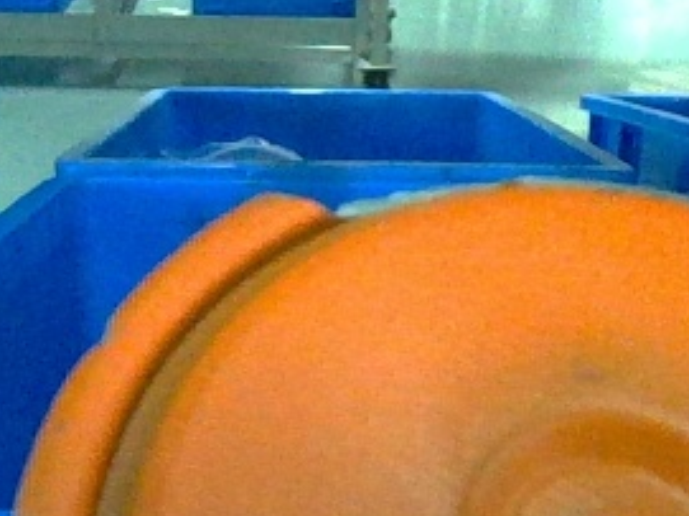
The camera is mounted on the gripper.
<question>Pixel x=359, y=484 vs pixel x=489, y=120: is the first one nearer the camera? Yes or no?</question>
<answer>Yes</answer>
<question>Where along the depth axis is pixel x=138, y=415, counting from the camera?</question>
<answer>Around 7.8 centimetres</answer>
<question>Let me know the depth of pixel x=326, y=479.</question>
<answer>Around 7.3 centimetres</answer>
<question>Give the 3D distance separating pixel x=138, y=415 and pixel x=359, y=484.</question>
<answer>Around 1.8 centimetres</answer>
